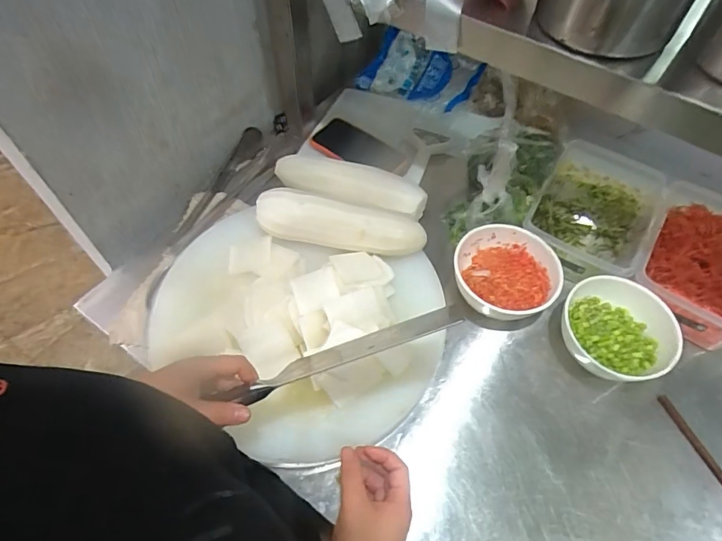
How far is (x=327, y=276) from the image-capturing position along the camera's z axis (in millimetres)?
535

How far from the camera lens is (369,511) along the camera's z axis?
1.222ft

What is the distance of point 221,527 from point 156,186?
0.567m

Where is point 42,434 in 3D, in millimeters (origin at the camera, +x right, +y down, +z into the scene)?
(-178, 92, 250)

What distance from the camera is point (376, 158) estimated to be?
2.541 ft

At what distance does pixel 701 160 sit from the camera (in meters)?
0.789

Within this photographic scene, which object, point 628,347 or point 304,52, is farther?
point 304,52

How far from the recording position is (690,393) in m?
0.595

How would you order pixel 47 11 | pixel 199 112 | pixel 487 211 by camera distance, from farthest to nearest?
pixel 199 112, pixel 487 211, pixel 47 11

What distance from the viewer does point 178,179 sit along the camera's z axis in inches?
28.04

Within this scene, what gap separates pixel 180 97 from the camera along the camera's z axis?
0.653 metres

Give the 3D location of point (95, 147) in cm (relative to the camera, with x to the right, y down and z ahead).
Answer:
(-32.7, -15.3, 55.3)

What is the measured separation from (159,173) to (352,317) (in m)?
0.385

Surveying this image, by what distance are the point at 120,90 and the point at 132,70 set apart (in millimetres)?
30

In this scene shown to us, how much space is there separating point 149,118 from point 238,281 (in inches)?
10.08

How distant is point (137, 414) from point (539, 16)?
53.8cm

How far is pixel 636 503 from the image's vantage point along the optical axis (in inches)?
19.45

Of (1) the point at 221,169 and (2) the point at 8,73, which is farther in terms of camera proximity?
(1) the point at 221,169

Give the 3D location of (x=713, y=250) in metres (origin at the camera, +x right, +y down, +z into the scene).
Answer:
(0.517, -0.029, 0.655)

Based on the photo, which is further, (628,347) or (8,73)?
(628,347)

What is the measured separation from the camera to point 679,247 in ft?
2.170

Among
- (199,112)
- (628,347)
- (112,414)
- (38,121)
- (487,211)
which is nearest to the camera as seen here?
(112,414)

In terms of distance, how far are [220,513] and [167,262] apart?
45.5 cm
